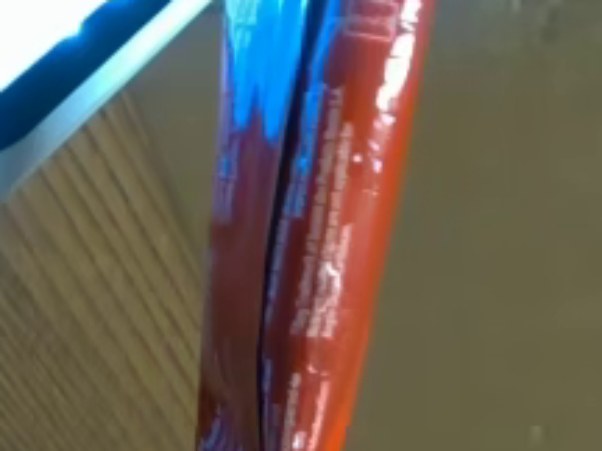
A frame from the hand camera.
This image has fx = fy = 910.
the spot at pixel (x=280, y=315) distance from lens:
84 mm.
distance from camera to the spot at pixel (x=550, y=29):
227 mm.
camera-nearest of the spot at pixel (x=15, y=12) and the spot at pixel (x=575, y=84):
The spot at pixel (x=15, y=12).
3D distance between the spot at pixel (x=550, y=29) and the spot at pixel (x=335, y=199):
165 mm.
